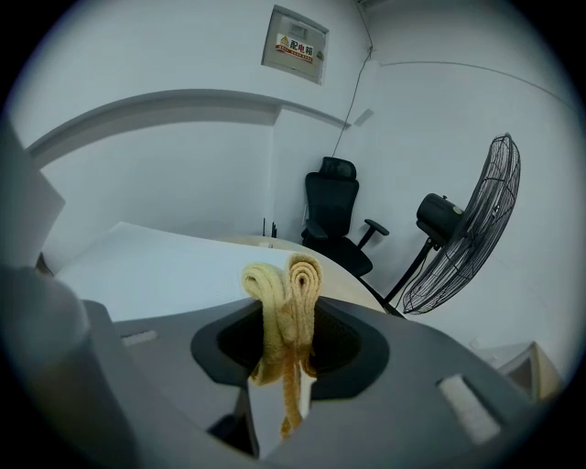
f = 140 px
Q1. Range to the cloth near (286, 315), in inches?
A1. I'd say 3.2 inches.

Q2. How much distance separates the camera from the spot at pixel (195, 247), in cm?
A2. Estimated at 19.3 centimeters.

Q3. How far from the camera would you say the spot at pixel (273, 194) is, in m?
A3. About 1.081 meters from the camera.

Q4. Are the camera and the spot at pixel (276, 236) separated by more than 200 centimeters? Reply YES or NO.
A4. NO

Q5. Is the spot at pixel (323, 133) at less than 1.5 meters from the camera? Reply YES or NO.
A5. YES

